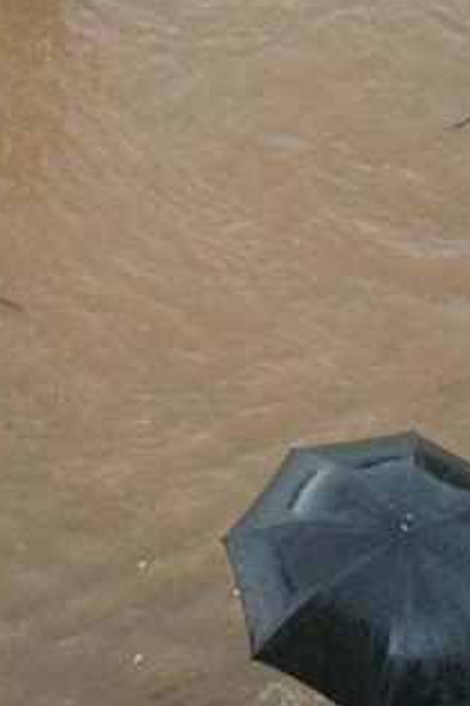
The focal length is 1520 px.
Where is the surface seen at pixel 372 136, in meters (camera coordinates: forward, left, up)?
(7.20, -0.65, 1.03)

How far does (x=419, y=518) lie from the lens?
414 cm

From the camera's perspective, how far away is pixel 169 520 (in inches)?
219

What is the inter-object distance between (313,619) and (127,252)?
2.79m

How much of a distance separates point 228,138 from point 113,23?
1.05m

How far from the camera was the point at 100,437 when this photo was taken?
577 centimetres

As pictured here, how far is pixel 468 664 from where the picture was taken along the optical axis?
3.98 meters

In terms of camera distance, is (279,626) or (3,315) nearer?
(279,626)

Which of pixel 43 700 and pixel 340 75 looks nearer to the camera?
pixel 43 700

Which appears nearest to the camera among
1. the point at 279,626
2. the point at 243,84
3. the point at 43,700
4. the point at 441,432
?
the point at 279,626

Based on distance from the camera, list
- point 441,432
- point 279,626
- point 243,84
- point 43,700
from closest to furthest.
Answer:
point 279,626 → point 43,700 → point 441,432 → point 243,84

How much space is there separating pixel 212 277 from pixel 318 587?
259 cm

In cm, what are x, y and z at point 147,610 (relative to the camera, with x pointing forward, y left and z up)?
(530, 30, -88)

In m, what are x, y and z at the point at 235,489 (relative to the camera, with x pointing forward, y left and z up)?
(5.68, 0.00, -0.50)

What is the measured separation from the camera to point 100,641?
5195 millimetres

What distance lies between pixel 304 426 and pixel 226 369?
0.40m

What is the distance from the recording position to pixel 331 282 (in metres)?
6.49

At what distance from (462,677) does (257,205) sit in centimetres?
321

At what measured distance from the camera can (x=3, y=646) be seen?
202 inches

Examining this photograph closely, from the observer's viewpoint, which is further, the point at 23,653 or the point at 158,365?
the point at 158,365

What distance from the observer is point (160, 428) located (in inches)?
230

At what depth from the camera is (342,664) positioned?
403 centimetres

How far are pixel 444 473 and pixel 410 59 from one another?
3756 mm
